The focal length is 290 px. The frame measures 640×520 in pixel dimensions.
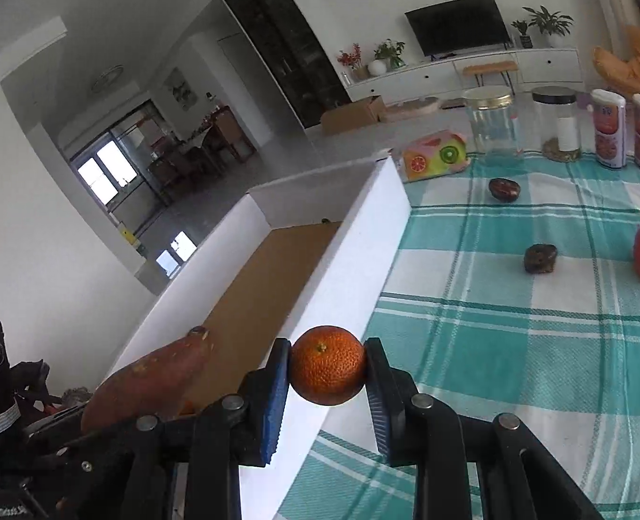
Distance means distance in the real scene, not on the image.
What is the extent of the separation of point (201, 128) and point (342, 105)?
7.621ft

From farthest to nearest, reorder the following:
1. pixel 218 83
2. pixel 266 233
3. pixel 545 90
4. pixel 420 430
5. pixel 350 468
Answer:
1. pixel 218 83
2. pixel 266 233
3. pixel 545 90
4. pixel 350 468
5. pixel 420 430

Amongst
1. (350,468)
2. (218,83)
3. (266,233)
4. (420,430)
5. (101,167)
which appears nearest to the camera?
(420,430)

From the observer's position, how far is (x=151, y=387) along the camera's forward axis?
11.3 cm

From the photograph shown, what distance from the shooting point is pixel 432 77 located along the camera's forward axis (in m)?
2.127

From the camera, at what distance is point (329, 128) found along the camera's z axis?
2.816 m

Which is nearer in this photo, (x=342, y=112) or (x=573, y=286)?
(x=573, y=286)

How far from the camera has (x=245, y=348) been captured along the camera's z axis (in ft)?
1.204

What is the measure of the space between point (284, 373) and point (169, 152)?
5.224 metres

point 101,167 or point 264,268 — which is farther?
point 101,167

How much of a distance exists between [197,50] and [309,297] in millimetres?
4555

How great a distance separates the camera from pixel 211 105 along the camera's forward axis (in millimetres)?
3829

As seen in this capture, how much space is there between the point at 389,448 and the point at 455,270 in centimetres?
28.9

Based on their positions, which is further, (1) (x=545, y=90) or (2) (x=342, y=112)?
(2) (x=342, y=112)

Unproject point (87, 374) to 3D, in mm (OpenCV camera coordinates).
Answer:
(-1478, 702, 1293)

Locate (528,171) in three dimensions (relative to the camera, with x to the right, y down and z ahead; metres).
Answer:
(0.333, -0.147, 0.365)

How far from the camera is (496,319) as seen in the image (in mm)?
245

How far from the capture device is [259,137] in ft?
13.459

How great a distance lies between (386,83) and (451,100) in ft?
2.184

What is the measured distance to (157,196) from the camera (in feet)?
15.017

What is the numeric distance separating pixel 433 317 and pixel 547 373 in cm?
13.5

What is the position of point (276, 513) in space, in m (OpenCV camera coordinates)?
(-0.042, 0.237, 0.195)

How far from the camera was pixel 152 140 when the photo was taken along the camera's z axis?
4.437 metres
